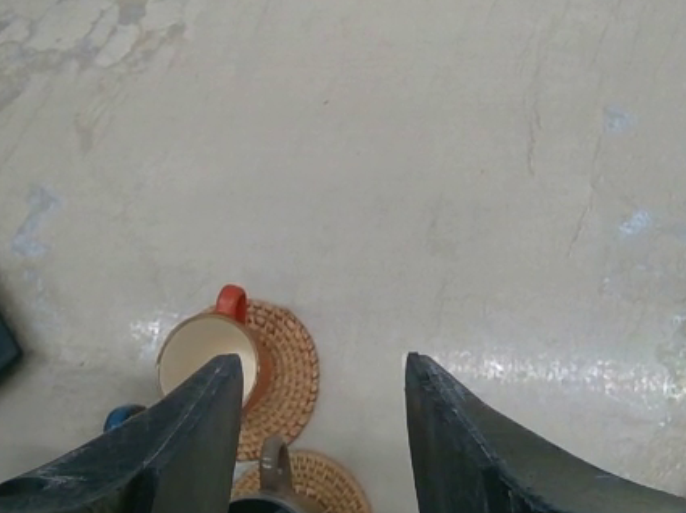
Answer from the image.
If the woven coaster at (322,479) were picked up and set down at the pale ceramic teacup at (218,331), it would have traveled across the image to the left.
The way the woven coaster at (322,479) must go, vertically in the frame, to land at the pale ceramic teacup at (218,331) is up.
